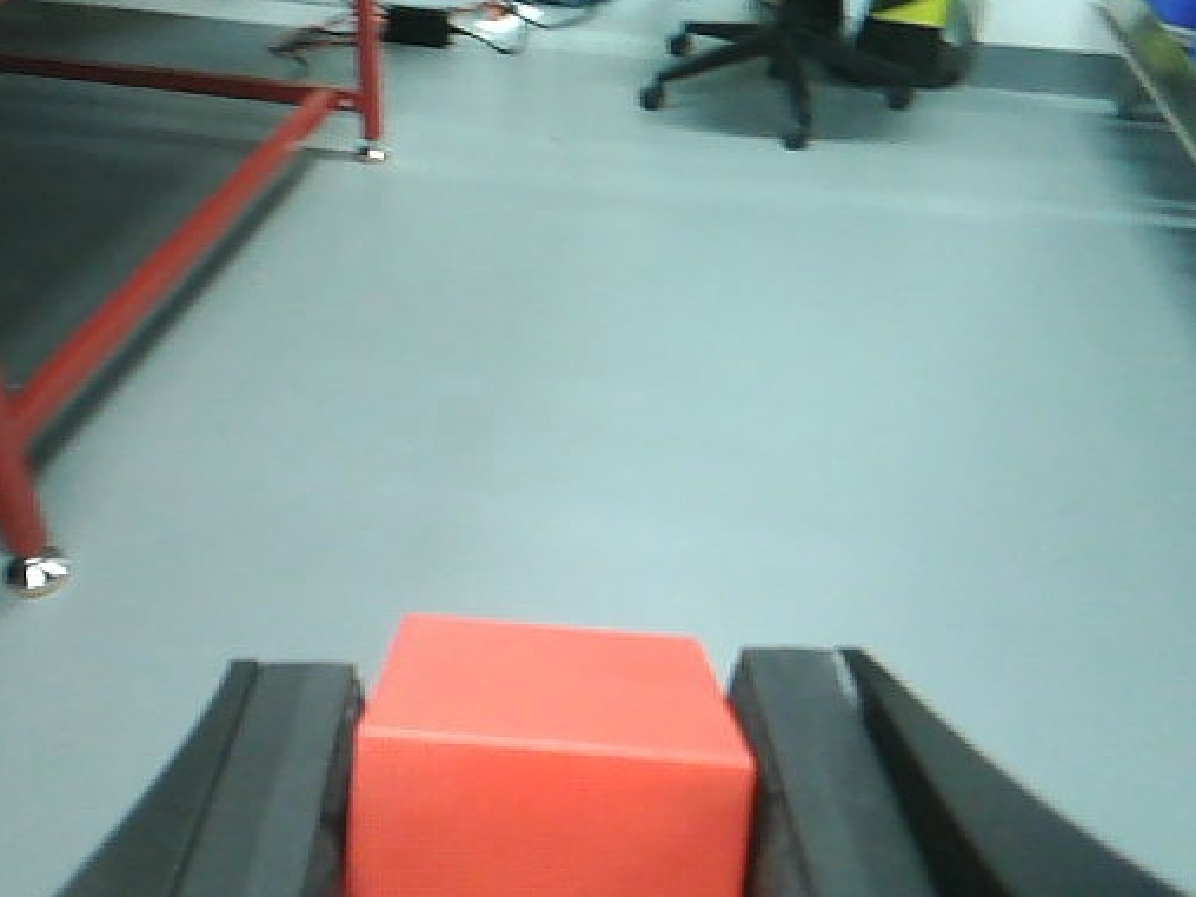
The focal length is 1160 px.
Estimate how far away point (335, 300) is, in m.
2.092
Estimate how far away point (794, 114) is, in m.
2.645
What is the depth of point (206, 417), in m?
1.802
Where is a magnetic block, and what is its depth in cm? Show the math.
Location: (545, 820)
Endpoints: (347, 813), (748, 842)
Apparent span = sqrt((748 - 347)^2 + (842 - 813)^2) = 402 px
Real span: about 3.4 cm
Distance from the camera = focal length * real span / apparent span = 1160 * 3.4 / 402 = 9.8 cm
